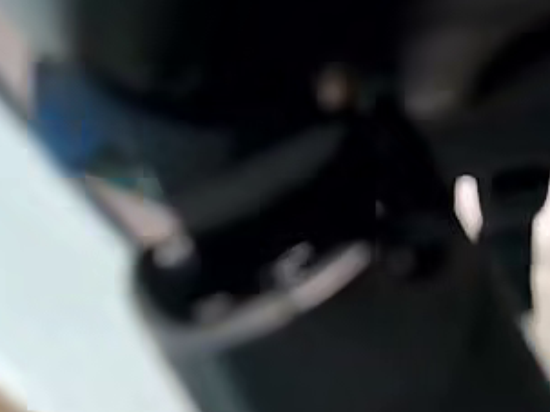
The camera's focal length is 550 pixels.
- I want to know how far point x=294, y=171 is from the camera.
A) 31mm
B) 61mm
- B
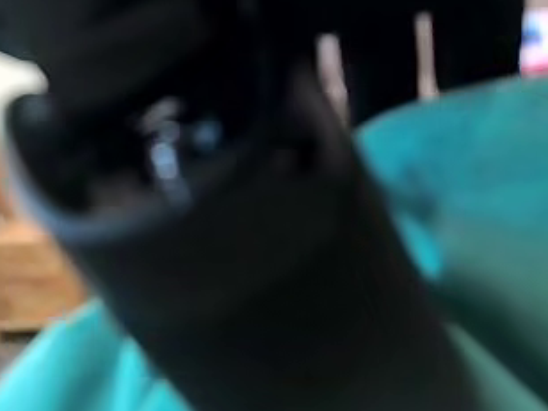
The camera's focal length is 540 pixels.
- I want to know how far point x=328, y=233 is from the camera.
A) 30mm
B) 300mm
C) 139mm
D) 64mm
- D
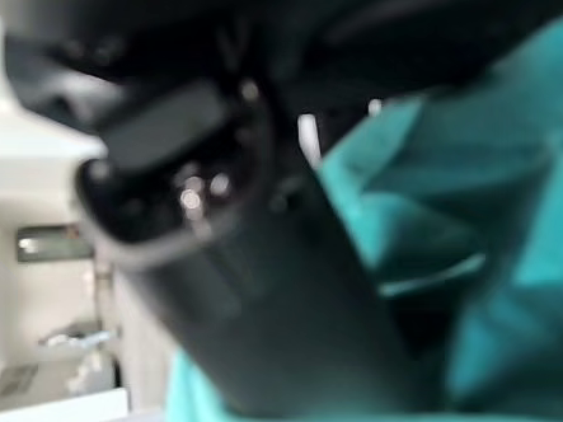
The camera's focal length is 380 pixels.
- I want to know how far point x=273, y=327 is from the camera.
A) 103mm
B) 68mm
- B
